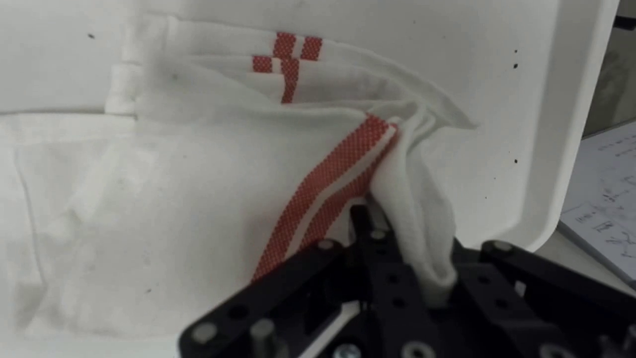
camera range to the white tray @ (489, 199) (meters): 0.307
the spot at (137, 204) distance from lens (meters): 0.172
closest between the spot at (348, 163) and the spot at (479, 156): spot at (348, 163)
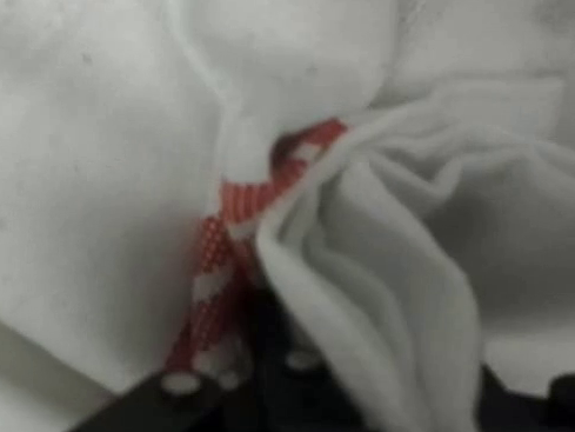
camera range to the towel @ (115, 112) (meters): 0.155
the spot at (114, 324) distance from lens (meters): 0.166
closest between the spot at (522, 298) and the spot at (144, 28): spot at (144, 28)
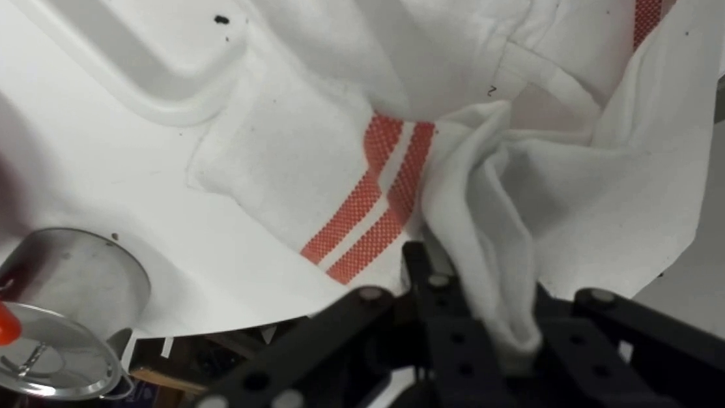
camera range to the tray @ (165, 12) (meters): 0.222
the white towel @ (490, 162) distance from lens (meters): 0.146
closest between the spot at (328, 28) and the spot at (61, 118): spot at (328, 28)
